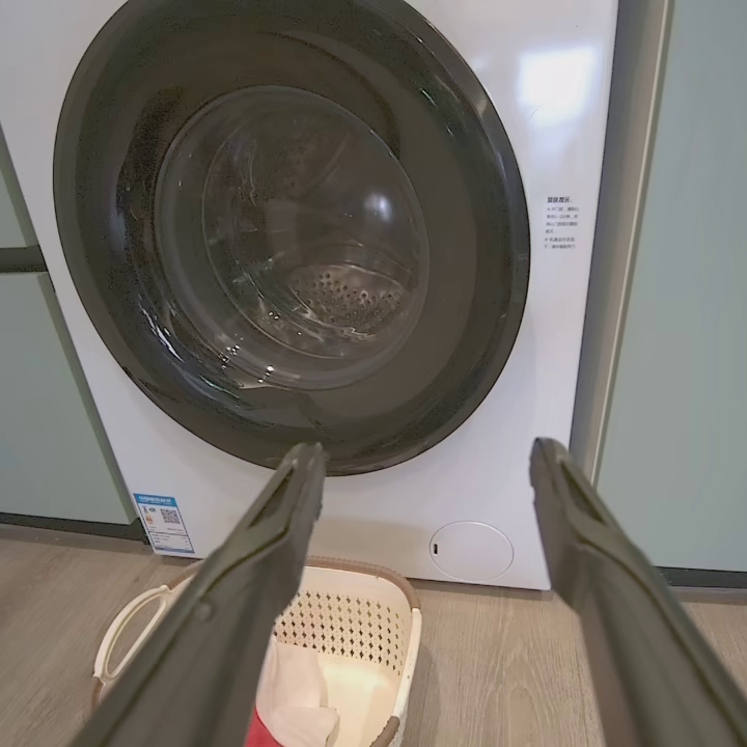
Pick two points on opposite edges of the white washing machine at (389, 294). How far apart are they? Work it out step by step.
Physical size ≈ 58.9 cm
Edges: (57, 294), (584, 294)
Apparent size = 584 − 57 = 527 px
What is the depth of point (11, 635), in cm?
68.1
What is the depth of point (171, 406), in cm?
58.5
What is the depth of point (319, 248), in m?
0.53
